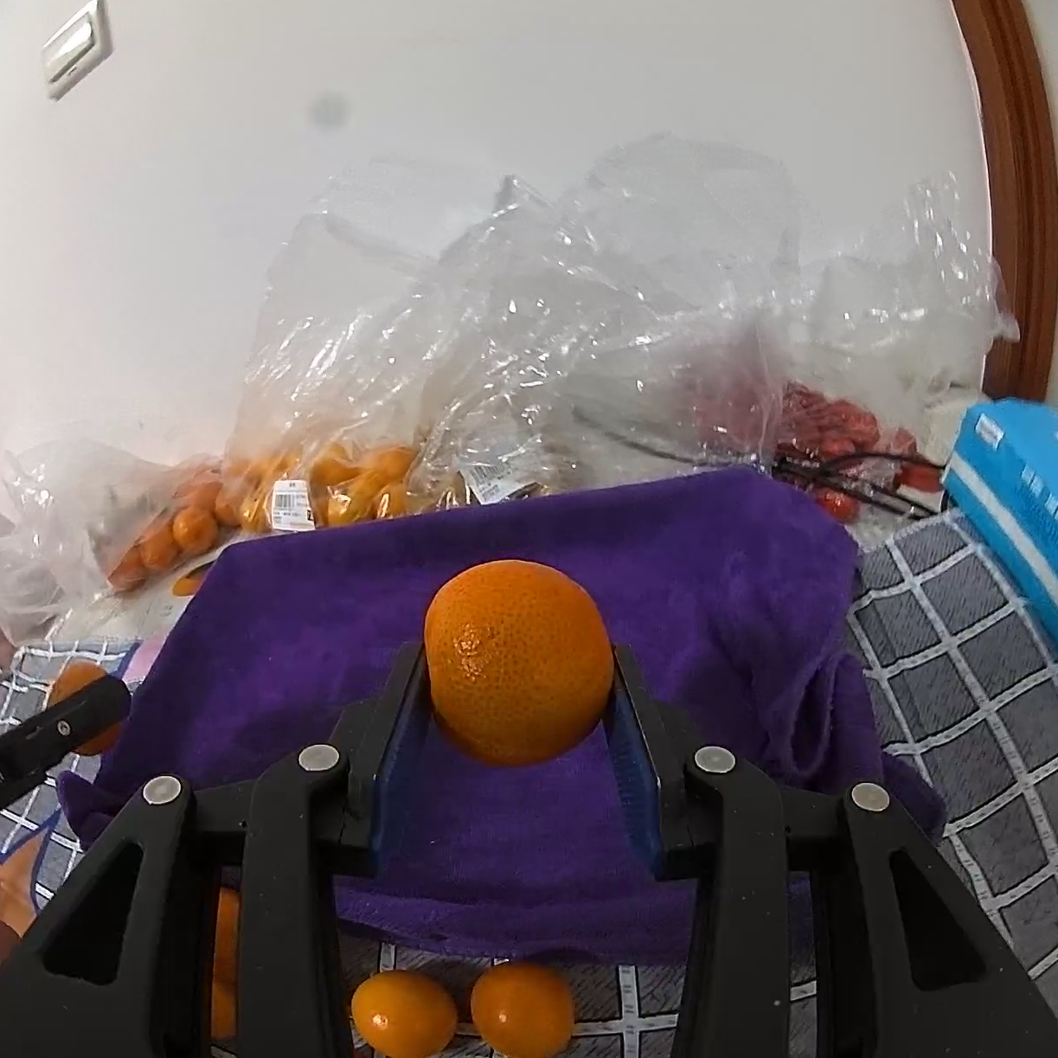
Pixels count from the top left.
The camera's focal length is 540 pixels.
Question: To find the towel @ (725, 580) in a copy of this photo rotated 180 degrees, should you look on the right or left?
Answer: left

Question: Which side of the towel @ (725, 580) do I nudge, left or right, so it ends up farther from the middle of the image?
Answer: left

